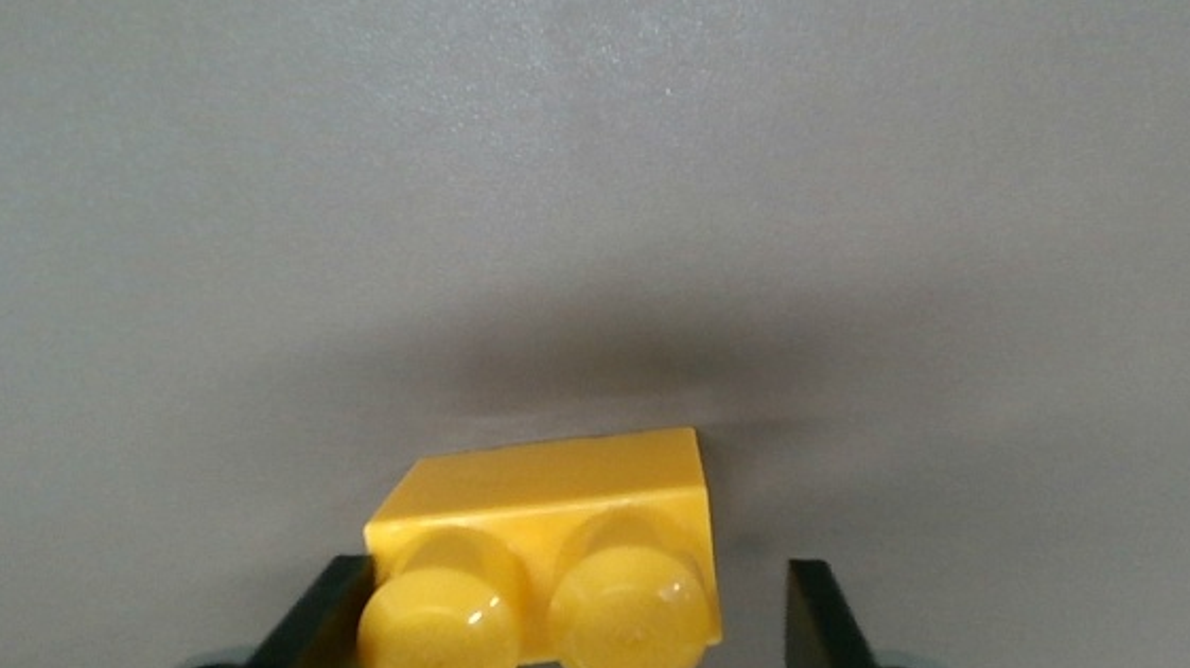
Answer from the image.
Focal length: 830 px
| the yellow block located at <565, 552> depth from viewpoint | 14 cm |
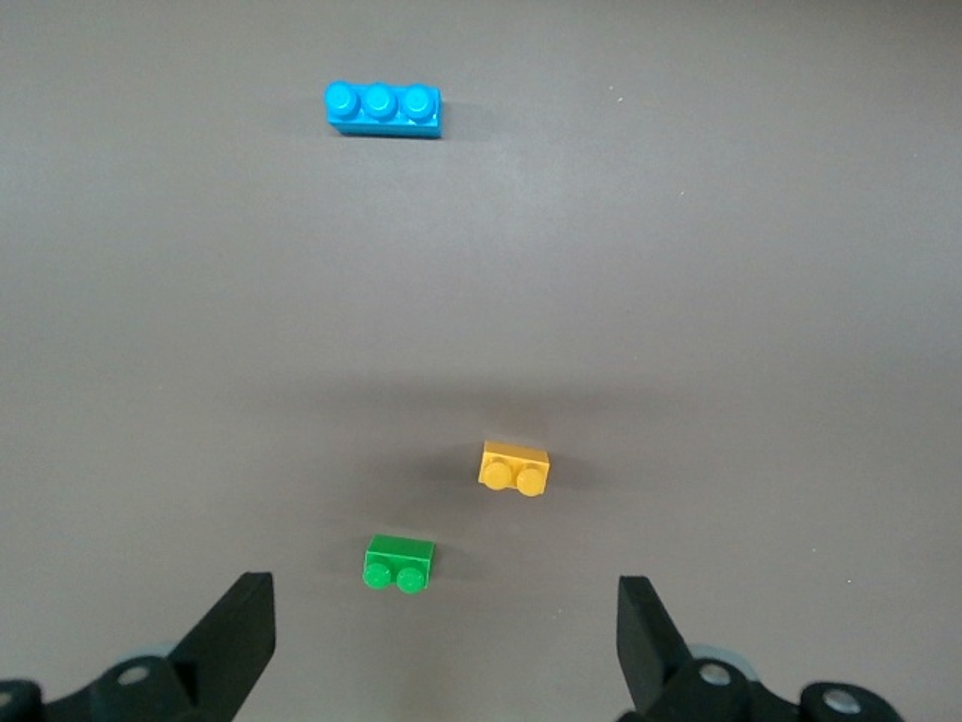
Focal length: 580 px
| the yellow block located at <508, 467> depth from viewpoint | 54 cm |
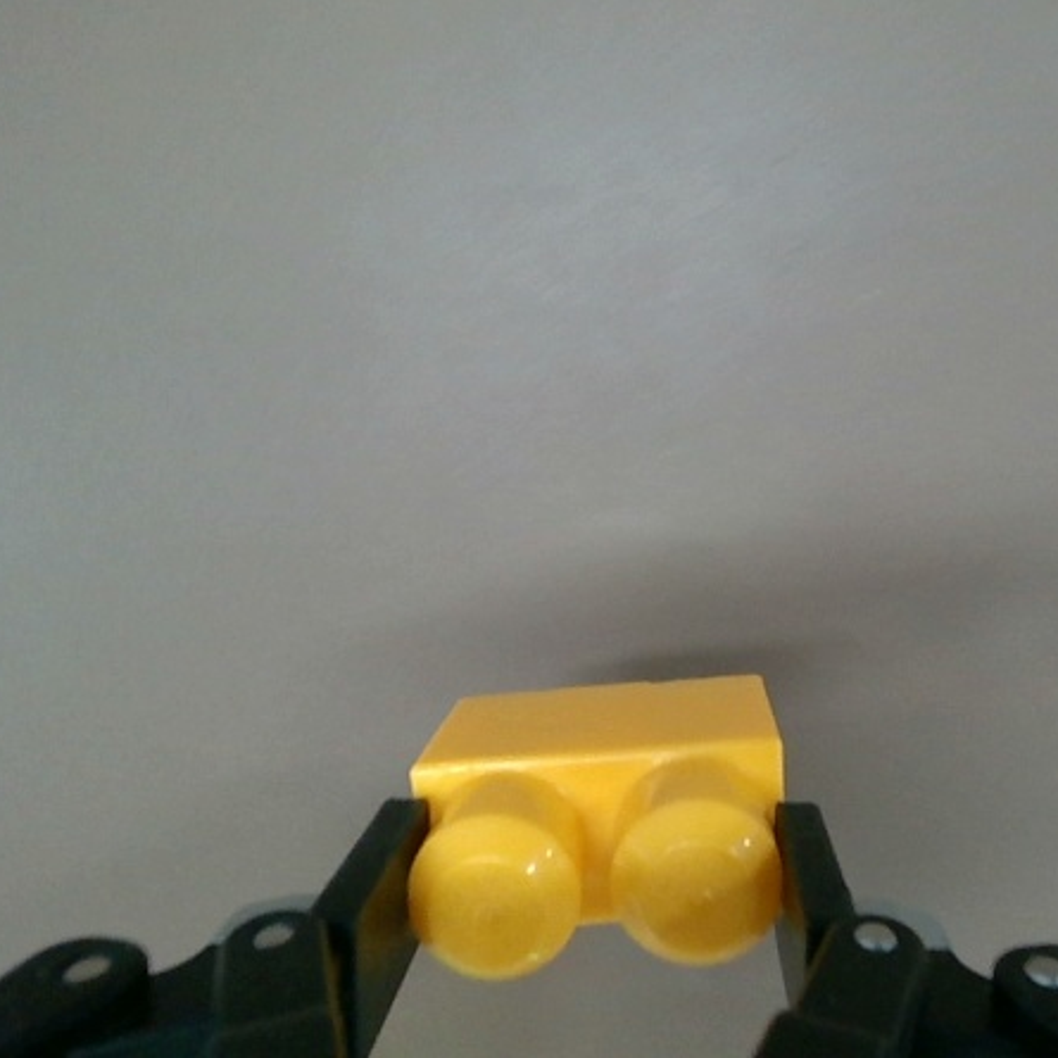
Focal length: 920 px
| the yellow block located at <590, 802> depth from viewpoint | 16 cm |
